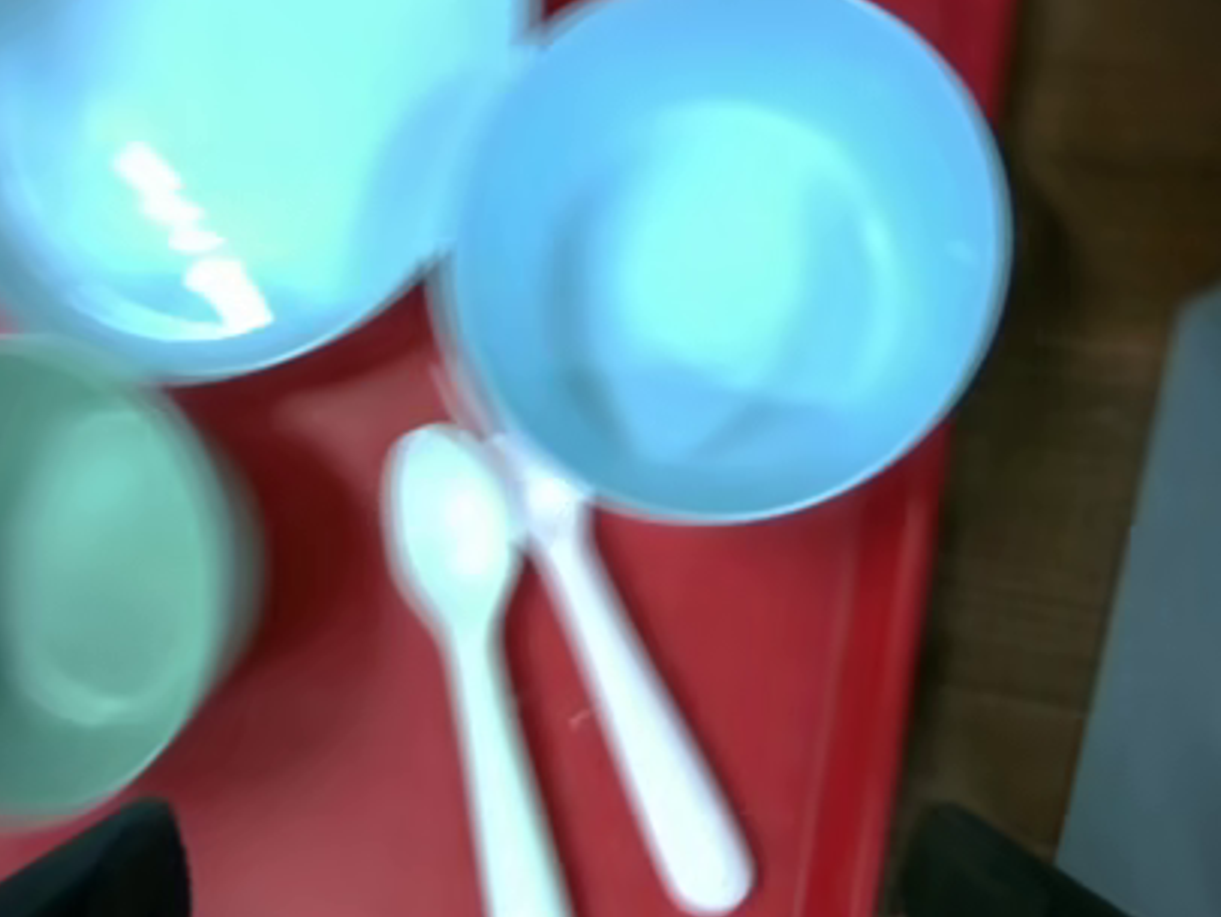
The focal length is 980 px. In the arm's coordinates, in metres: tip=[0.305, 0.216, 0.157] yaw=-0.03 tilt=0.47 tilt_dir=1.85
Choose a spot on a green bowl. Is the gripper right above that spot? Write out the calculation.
Green bowl: at (28, 533)
Going straight down, the gripper lands at: (640, 630)
Offset right in the picture ~ -0.181 m
Offset up in the picture ~ 0.023 m
Picture right, in the arm's axes = (cos(yaw), sin(yaw)) = (cos(-0.03), sin(-0.03)) = (1.000, -0.030)
Picture up, in the arm's axes = (-sin(yaw), cos(yaw)) = (0.030, 1.000)
Move = offset right * picture right + offset up * picture up = -0.181 * (1.000, -0.030) + 0.023 * (0.030, 1.000) = (-0.180, 0.028) m
New position = tip + move = (0.305, 0.216) + (-0.180, 0.028) = (0.125, 0.244) m
Length of the move = sqrt((-0.180)**2 + 0.028**2) = 0.182 m
Lined up (within 0.02 m)? 0.182 >= 0.02, so no
